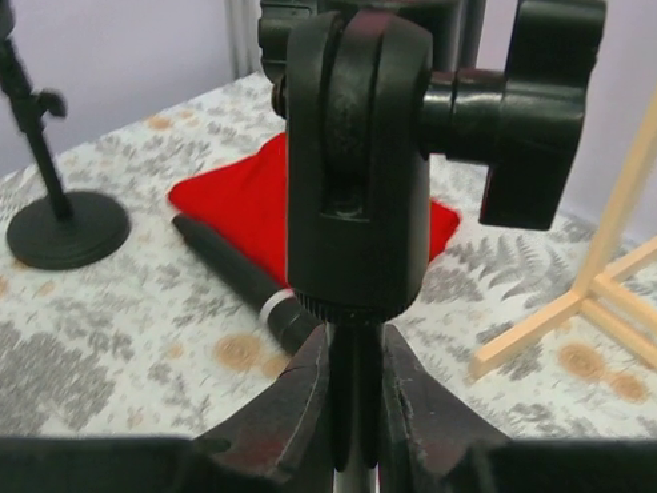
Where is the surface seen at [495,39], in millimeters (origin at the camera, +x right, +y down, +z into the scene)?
(179, -222, 617)

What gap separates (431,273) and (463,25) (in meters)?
0.457

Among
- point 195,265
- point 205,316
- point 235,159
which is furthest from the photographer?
point 235,159

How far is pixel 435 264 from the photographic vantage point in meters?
0.562

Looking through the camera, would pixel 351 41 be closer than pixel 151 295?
Yes

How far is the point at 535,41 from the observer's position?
80 mm

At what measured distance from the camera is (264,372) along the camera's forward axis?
462 mm

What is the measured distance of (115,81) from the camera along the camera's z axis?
763 mm

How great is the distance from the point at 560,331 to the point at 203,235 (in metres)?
0.337

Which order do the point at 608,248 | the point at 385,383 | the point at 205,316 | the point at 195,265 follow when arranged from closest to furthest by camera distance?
the point at 385,383
the point at 608,248
the point at 205,316
the point at 195,265

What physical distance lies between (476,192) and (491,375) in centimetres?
25.8

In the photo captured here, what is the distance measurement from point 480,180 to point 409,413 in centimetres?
61.9

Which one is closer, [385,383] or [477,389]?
[385,383]

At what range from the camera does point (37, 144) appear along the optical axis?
513 millimetres

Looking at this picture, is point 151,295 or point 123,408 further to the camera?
point 151,295

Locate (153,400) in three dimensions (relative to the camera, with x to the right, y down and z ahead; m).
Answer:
(-0.132, 0.117, 0.441)

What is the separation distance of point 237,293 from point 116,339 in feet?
0.347

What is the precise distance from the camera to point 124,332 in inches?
19.34

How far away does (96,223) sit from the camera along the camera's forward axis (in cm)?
57.5

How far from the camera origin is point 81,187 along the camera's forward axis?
2.119 ft

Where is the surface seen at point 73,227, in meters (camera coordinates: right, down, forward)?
(-0.244, -0.018, 0.568)

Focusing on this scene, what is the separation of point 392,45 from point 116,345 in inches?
17.80

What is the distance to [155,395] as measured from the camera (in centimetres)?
44.4
